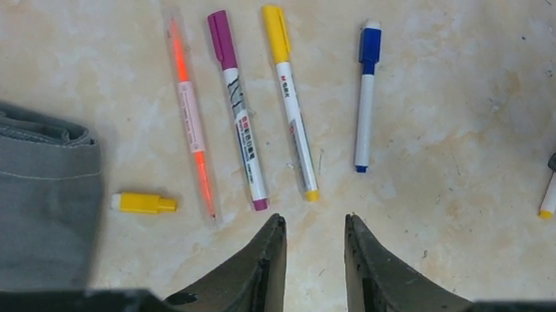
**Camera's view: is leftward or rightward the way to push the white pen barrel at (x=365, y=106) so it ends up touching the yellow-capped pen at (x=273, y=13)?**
Leftward

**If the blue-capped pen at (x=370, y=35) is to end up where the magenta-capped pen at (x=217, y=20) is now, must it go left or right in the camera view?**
Left

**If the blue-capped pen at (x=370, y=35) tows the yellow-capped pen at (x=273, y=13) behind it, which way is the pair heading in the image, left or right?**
Right

